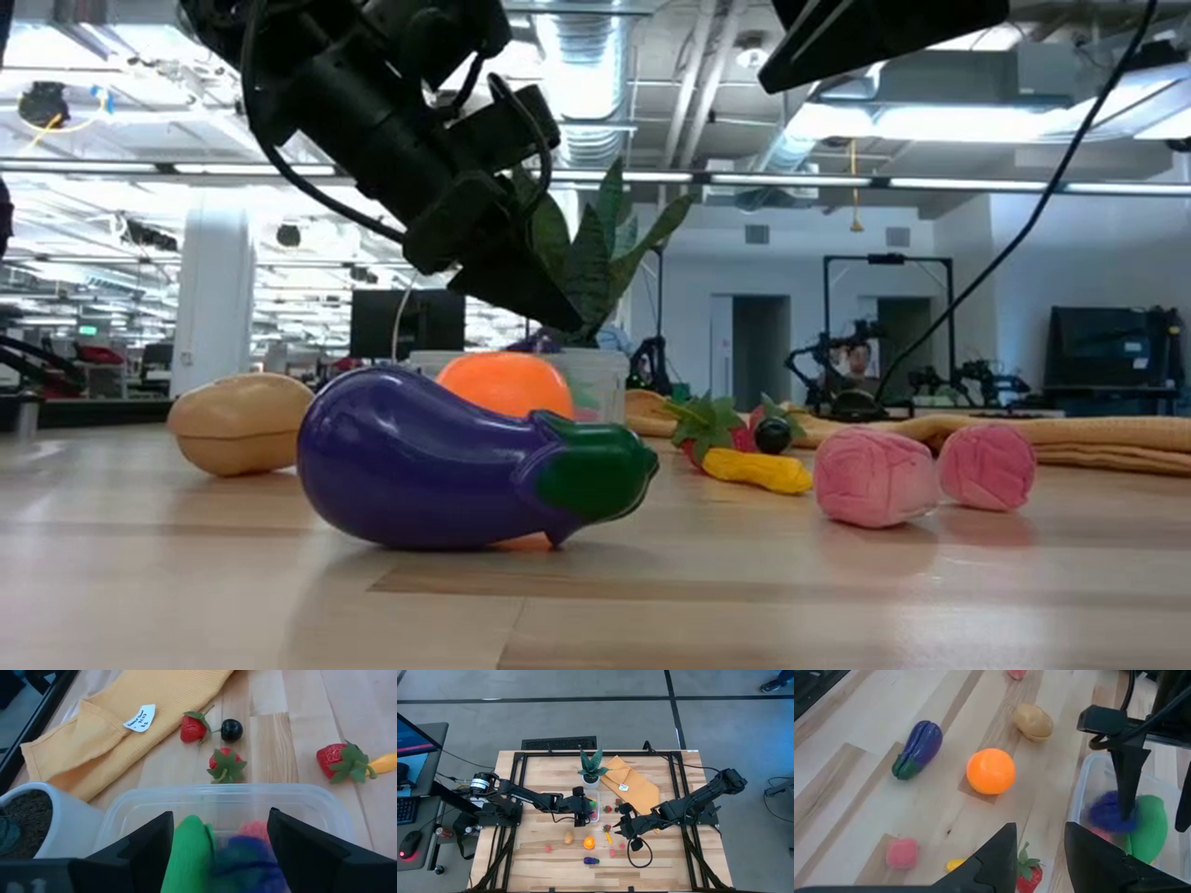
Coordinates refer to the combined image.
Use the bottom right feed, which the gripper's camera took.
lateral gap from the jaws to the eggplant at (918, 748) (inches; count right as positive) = -4.5
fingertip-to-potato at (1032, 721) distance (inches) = 9.7
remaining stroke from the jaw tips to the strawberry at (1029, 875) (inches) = 4.0
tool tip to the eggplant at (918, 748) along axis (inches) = 6.7
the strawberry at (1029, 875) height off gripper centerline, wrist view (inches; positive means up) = -4.3
